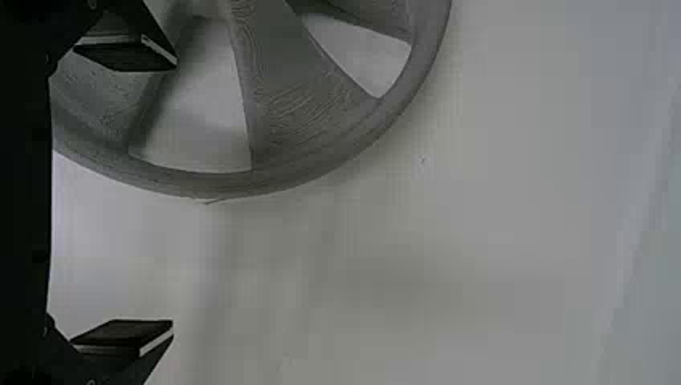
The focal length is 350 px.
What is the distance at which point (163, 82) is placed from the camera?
22.8cm

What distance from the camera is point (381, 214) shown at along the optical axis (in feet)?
0.876

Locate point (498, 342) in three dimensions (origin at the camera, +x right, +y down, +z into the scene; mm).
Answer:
(133, 125, 294)

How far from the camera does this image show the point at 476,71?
275 mm

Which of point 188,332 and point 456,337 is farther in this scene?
point 456,337

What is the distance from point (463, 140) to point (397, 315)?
0.149 m

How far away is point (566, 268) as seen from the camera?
0.987 feet

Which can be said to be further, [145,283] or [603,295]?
[603,295]

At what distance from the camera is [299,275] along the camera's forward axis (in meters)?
0.258

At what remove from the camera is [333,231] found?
0.855ft

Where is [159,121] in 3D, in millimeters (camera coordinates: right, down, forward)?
(-121, -50, 229)

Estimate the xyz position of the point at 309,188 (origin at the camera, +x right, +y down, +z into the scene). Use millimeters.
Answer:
(-24, -5, 255)

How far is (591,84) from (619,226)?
13.0 cm

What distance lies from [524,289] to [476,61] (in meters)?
0.195

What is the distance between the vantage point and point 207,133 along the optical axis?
9.24 inches

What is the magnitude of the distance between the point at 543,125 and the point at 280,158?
0.726 feet

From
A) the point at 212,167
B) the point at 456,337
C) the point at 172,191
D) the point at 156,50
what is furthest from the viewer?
the point at 456,337

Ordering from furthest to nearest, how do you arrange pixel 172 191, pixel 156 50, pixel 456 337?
pixel 456 337
pixel 172 191
pixel 156 50

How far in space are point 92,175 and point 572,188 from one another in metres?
0.371

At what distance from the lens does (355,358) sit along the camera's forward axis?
10.67 inches

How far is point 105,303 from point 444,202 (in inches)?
10.06

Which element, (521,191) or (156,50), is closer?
(156,50)

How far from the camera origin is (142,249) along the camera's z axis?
23.6 cm
